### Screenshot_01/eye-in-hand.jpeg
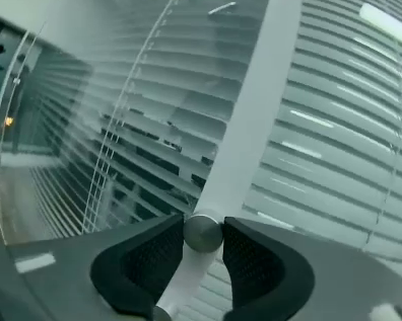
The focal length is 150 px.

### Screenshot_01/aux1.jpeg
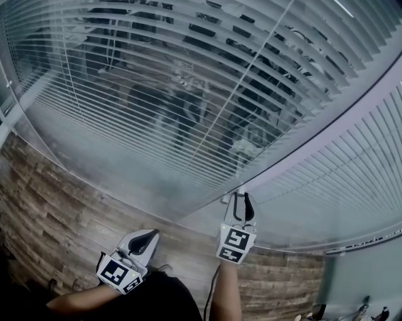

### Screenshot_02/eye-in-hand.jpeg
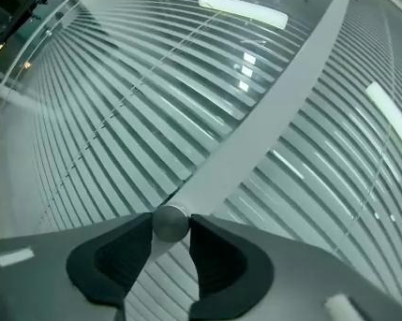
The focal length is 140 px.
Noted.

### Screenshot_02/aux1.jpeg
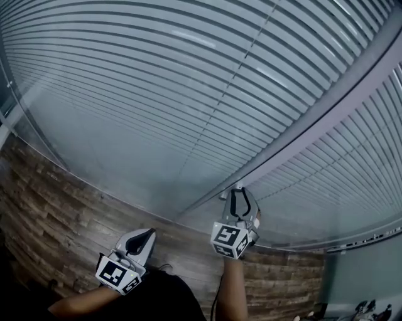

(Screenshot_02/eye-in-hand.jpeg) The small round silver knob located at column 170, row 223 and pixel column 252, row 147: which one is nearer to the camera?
Going with the small round silver knob located at column 170, row 223.
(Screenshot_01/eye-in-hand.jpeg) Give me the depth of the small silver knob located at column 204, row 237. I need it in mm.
114 mm from the camera.
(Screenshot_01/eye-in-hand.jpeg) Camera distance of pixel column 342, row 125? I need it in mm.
Around 108 mm.
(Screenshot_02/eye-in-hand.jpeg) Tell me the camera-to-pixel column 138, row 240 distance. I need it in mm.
The depth is 79 mm.
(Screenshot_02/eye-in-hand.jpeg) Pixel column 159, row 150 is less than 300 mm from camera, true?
Yes
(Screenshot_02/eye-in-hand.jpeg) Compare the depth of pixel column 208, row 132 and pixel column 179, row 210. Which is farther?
Pixel column 208, row 132, it's more distant.
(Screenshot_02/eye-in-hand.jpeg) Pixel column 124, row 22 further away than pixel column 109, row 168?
Yes
